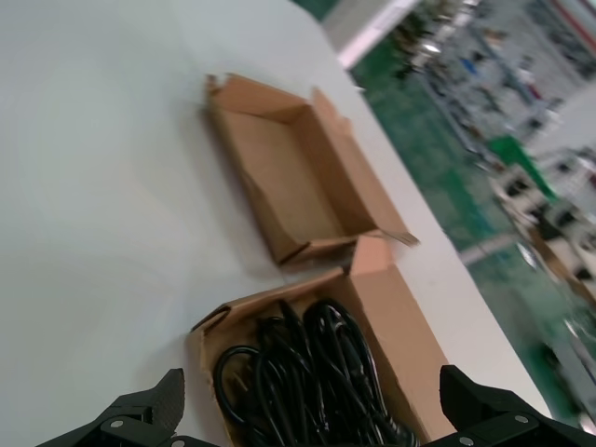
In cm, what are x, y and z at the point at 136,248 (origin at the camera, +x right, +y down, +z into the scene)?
(-14.0, 2.0, 31.1)

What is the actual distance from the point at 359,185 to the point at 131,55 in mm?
357

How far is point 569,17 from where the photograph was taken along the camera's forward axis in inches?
154.98

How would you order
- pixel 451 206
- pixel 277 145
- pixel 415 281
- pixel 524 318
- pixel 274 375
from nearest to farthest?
pixel 274 375
pixel 277 145
pixel 415 281
pixel 524 318
pixel 451 206

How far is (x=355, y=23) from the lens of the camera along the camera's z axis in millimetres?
2114

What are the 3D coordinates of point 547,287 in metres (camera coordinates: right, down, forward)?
(2.326, 0.582, 3.391)

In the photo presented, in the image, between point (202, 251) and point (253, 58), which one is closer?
point (202, 251)

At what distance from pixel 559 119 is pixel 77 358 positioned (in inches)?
197.48

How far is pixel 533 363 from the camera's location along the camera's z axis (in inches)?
97.63

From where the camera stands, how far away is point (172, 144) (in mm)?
404

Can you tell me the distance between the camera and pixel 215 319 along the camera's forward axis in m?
0.283

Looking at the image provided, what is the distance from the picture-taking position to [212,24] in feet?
1.997

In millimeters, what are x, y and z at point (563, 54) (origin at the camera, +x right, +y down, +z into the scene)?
(2899, -1875, 3954)

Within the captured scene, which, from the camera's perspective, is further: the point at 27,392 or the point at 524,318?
the point at 524,318

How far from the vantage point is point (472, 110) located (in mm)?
4522

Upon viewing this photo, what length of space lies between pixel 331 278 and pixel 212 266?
13.0 cm

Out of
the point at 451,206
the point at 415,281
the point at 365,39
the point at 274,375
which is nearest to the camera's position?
the point at 274,375

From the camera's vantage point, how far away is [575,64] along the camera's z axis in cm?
389.9

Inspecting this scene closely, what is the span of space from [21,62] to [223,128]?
0.194 metres

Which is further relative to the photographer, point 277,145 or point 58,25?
point 277,145

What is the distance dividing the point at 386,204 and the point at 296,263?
32.4cm

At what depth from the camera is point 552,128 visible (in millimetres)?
4060

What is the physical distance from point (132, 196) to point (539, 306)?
3.818 metres
